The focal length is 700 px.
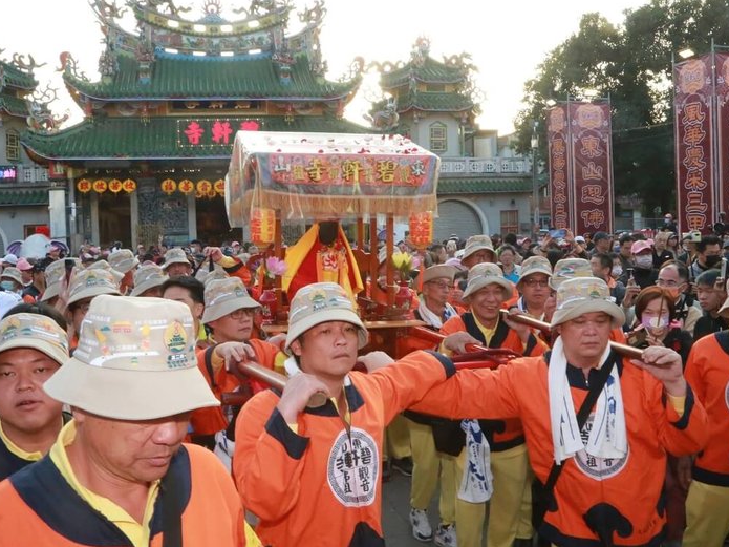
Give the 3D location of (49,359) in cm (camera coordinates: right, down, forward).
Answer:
(-117, 32, 259)

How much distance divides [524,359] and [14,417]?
87.5 inches

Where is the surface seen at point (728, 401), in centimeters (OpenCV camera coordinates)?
(202, 71, 391)

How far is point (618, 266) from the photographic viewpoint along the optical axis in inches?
362

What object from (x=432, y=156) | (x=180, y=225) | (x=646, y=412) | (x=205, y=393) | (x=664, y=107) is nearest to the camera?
(x=205, y=393)

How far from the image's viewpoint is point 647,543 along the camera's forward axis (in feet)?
10.3

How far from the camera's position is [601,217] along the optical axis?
20.7 metres

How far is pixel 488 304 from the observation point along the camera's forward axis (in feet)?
16.0

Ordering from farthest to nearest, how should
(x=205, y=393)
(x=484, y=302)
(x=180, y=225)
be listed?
(x=180, y=225) → (x=484, y=302) → (x=205, y=393)

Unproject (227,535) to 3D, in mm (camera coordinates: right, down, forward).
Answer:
(-365, 697, 1854)

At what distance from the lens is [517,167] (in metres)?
30.9

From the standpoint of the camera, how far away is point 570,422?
313 cm

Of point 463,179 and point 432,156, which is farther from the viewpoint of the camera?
point 463,179

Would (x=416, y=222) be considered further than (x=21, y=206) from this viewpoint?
No

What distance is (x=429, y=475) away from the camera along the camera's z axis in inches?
200

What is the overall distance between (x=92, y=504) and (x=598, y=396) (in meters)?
2.27

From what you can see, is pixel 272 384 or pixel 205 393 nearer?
pixel 205 393

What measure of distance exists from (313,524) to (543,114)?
3354 centimetres

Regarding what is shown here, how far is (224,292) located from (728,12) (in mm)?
33636

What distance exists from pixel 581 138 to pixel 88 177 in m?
16.9

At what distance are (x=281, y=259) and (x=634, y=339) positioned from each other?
3.51 metres

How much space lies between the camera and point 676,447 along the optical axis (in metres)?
3.08

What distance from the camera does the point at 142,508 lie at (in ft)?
5.83
